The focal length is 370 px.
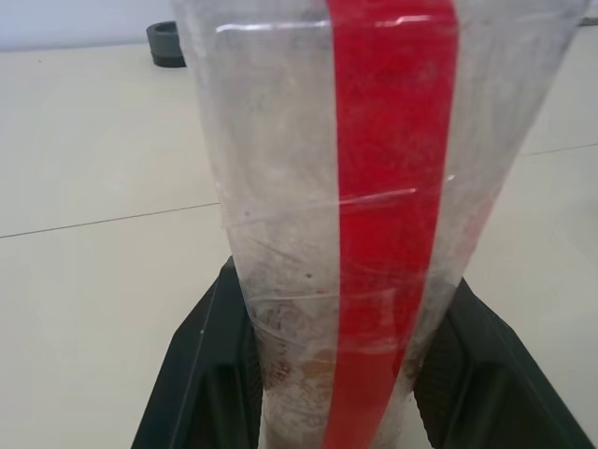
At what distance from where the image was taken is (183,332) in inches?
2.44

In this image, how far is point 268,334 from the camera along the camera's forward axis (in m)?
0.06

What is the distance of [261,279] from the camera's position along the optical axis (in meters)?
0.06

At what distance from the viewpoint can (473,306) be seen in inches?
2.58

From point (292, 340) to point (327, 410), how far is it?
0.058 feet

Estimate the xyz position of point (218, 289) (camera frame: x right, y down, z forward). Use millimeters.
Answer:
(-15, 11, 69)

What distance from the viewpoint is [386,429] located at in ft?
0.24

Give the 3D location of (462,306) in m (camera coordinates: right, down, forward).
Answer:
(0.029, 0.014, 0.065)

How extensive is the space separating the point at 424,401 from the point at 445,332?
1.6 centimetres

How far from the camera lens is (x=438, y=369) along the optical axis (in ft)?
0.21

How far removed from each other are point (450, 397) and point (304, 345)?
0.03 m

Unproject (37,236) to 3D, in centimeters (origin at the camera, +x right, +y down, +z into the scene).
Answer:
(-14.6, 0.4, 20.4)

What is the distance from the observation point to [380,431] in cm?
7.4

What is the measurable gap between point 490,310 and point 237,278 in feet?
0.15

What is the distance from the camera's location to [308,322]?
0.06 meters

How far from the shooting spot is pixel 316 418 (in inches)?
2.76

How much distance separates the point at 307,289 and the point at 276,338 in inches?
0.46
